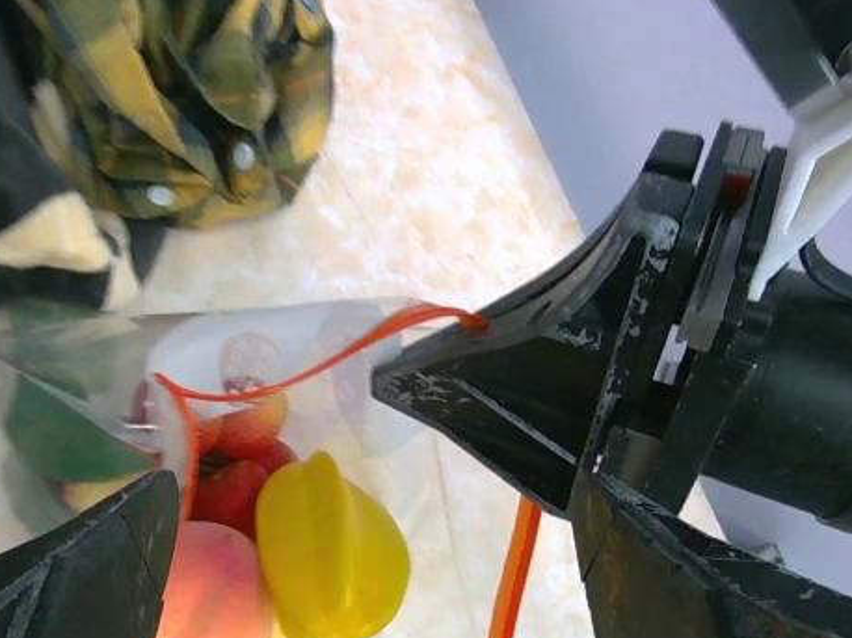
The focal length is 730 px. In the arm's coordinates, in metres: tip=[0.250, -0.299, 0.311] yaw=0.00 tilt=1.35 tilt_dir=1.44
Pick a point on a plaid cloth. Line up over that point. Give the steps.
Plaid cloth: pixel (146, 114)
Where the gripper would land: (182, 596)
Gap right in the image: about -0.044 m
Gap up in the image: about 0.201 m
Image right, in the arm's axes = (cos(yaw), sin(yaw)) = (cos(0.00), sin(0.00)) = (1.000, 0.000)
Image up, in the arm's axes = (-sin(yaw), cos(yaw)) = (0.000, 1.000)
Move = gap right * image right + gap up * image up = -0.044 * (1.000, 0.000) + 0.201 * (0.000, 1.000) = (-0.044, 0.201) m
Target = tip + move = (0.250, -0.299) + (-0.044, 0.201) = (0.206, -0.098) m
Distance to move = sqrt((-0.044)^2 + 0.201^2) = 0.206 m
Lined up already (within 0.02 m)? 0.206 >= 0.02, so no
